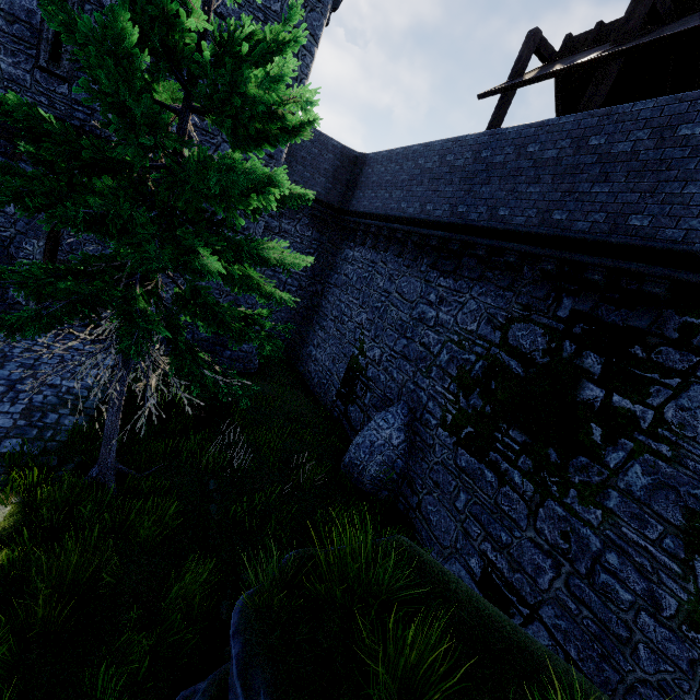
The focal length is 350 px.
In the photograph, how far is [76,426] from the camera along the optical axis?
26.0ft

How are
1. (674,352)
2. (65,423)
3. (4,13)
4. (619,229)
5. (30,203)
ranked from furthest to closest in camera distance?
(4,13), (65,423), (619,229), (674,352), (30,203)

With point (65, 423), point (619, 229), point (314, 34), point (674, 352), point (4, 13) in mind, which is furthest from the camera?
point (314, 34)

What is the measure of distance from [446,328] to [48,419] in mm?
9944

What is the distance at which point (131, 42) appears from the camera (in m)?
3.40

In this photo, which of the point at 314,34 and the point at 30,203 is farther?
the point at 314,34

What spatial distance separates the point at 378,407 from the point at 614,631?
7553 mm

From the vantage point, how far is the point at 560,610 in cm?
625

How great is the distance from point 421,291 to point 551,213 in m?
4.44

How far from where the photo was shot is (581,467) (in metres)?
6.44

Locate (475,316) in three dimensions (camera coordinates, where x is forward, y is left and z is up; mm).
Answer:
(9227, -3301, 879)

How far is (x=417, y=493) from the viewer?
9672 millimetres

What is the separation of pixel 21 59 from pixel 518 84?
1311 cm

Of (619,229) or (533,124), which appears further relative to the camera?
(533,124)

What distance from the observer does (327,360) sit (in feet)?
51.9

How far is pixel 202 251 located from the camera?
4258 mm

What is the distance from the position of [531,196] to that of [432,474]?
7.21 m

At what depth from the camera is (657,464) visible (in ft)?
18.2

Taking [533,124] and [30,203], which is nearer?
[30,203]

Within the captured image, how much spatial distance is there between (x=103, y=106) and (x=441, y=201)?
351 inches

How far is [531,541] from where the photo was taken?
6.91m

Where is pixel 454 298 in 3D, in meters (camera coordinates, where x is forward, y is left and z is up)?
(10.00, -2.98, 1.48)

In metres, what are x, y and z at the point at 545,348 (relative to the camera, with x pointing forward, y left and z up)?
(7.46, -4.16, 0.03)
